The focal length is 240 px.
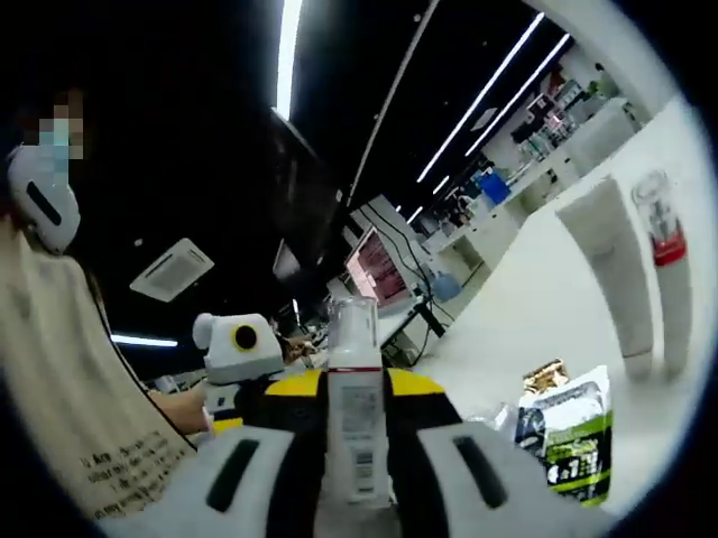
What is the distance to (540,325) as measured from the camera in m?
0.298

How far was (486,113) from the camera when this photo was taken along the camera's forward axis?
13.376ft

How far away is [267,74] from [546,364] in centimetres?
234.8

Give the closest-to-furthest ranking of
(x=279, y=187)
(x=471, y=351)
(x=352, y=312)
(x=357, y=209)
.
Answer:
1. (x=352, y=312)
2. (x=471, y=351)
3. (x=279, y=187)
4. (x=357, y=209)

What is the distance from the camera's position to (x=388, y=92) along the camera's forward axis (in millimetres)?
2360

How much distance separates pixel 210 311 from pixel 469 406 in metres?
5.019

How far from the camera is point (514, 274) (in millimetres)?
570

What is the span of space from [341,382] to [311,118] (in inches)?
109.75

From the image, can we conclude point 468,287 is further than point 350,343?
Yes

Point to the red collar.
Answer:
[670, 250]

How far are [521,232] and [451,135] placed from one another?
447.8cm

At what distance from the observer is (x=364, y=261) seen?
2.561 feet

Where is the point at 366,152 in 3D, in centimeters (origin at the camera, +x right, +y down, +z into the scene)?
(14.5, -180.6, 340.2)

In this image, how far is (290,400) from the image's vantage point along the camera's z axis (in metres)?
0.079

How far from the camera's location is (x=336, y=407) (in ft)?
0.316

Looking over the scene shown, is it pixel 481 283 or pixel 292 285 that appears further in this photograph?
pixel 481 283

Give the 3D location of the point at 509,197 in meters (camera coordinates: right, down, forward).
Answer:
(1.662, -0.758, 2.090)

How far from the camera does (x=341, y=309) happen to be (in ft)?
0.410
